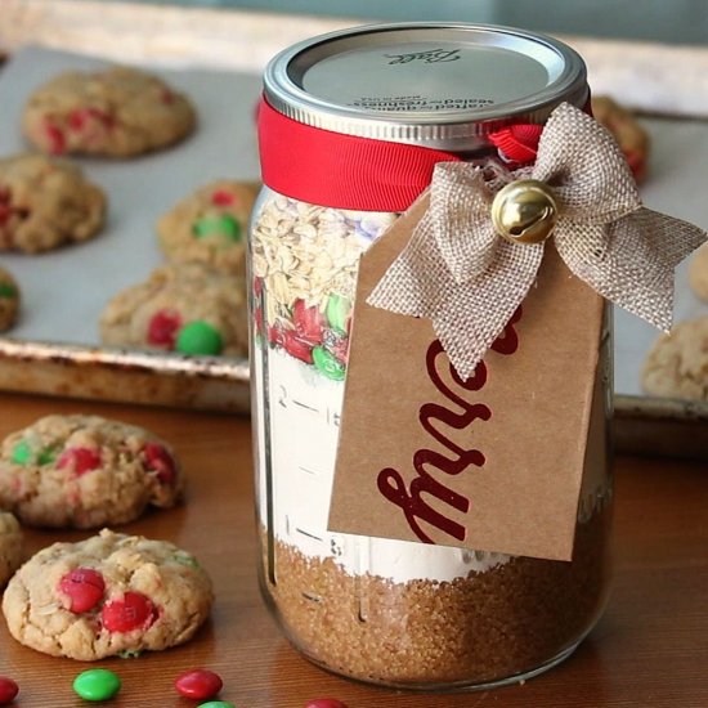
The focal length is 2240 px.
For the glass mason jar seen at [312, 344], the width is 96 mm.
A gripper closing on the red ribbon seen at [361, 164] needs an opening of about 18 mm.
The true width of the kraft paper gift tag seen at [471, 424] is 67 mm.
